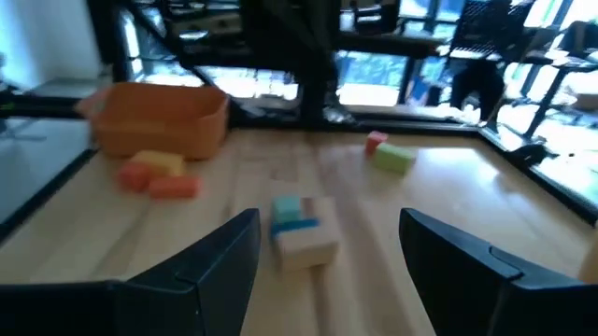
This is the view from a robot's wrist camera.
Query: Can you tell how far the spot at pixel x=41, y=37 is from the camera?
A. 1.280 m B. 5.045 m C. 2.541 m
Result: C. 2.541 m
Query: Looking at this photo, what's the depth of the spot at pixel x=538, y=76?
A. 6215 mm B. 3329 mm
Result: B. 3329 mm
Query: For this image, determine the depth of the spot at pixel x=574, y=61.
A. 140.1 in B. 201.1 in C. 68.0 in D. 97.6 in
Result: D. 97.6 in
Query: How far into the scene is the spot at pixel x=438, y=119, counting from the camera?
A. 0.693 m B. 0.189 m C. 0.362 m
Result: A. 0.693 m
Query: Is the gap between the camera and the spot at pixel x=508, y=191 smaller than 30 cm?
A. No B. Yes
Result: A. No
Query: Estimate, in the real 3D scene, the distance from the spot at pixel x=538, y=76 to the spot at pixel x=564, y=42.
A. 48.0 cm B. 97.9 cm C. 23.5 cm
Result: B. 97.9 cm
